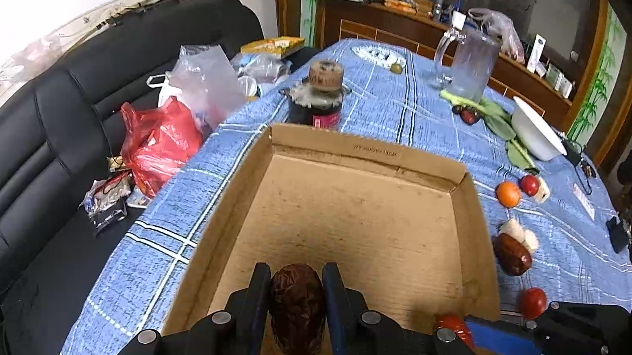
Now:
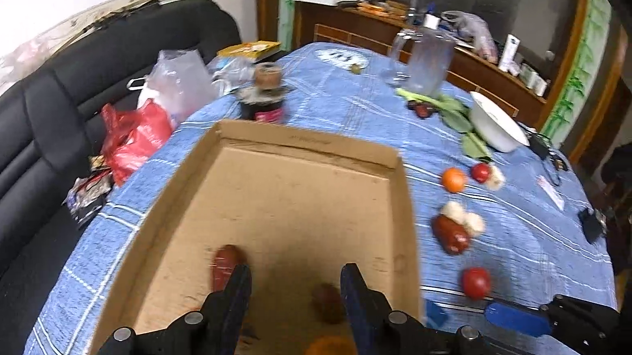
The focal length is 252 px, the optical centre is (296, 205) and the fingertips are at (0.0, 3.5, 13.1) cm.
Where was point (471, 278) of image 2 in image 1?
[530, 299]
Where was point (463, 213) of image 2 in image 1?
[522, 230]
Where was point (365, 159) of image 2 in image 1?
[431, 173]
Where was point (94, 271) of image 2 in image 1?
[127, 309]
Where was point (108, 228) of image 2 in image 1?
[141, 256]
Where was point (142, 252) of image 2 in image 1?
[194, 286]
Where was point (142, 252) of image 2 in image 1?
[194, 287]
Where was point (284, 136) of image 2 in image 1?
[345, 145]
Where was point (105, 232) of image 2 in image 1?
[138, 260]
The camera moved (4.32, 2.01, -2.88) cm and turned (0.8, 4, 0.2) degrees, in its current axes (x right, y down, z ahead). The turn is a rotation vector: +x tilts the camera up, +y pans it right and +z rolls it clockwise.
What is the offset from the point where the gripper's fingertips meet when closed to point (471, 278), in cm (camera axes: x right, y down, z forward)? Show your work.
Match in image 1: (530, 299)
Lens distortion: too large to triangulate
Estimated depth ≈ 17.7 cm
Right of the camera ≈ 15.7 cm
Down from the camera ≈ 6.5 cm
From the fingertips = (right, down, depth) - fingertips = (15.7, 6.5, 17.7) - (0.0, 3.5, 13.1) = (15.7, 3.0, 4.6) cm
Is that point where the fingertips would close? no
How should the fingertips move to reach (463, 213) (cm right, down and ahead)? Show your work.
Match in image 1: (522, 230)
Lens distortion: too large to triangulate
Estimated depth ≈ 22.7 cm
Right of the camera ≈ 18.0 cm
Down from the camera ≈ 0.8 cm
From the fingertips = (right, down, depth) - fingertips = (18.0, 0.8, 22.7) - (0.0, 3.5, 13.1) = (18.0, -2.7, 9.6) cm
Is that point where the fingertips would close? no
